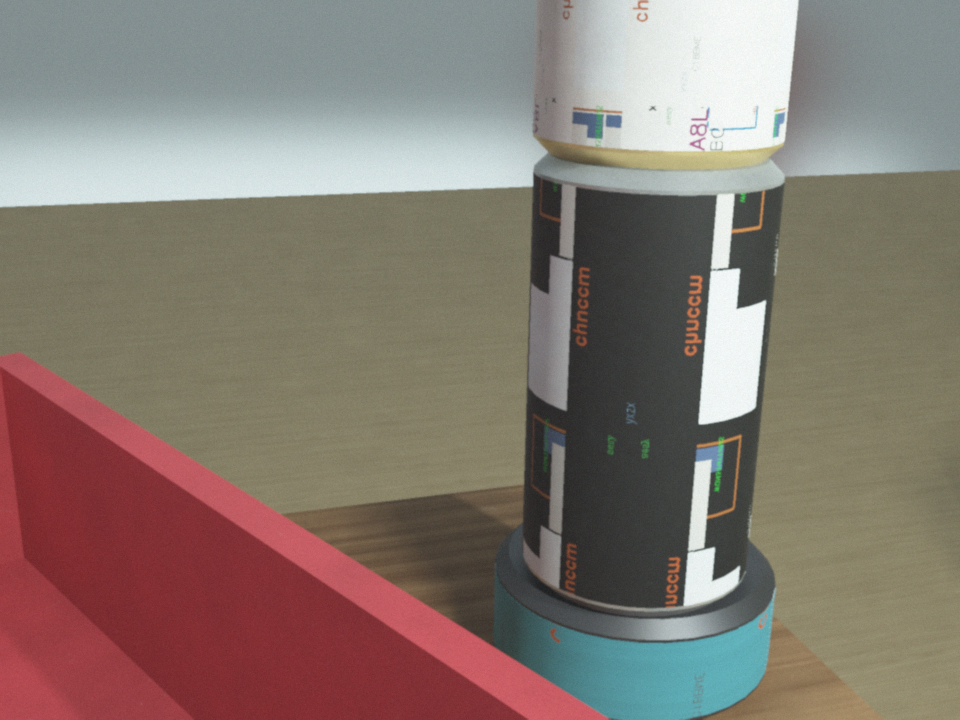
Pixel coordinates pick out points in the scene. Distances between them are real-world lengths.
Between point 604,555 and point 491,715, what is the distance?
0.10 meters

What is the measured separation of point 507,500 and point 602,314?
0.19 metres

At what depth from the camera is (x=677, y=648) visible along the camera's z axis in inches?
12.06

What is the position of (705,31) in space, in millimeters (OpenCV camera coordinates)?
(52, -76, 260)

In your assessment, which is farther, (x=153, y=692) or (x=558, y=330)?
(x=153, y=692)

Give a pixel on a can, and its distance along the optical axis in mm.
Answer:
[646, 379], 283 mm

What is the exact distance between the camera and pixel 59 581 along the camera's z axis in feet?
1.24

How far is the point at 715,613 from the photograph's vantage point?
312mm

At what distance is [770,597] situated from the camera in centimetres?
32.7

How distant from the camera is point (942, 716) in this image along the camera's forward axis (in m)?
1.35

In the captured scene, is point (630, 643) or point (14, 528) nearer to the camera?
point (630, 643)

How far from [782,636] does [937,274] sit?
3.43 meters

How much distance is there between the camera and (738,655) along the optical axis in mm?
317

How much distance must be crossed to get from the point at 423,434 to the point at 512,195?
2.70m

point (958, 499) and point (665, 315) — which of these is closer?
point (665, 315)

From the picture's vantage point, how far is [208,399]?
7.710ft

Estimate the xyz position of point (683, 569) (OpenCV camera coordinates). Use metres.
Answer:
(0.055, 0.056, 0.301)

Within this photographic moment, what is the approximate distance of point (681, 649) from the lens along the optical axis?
0.31 m
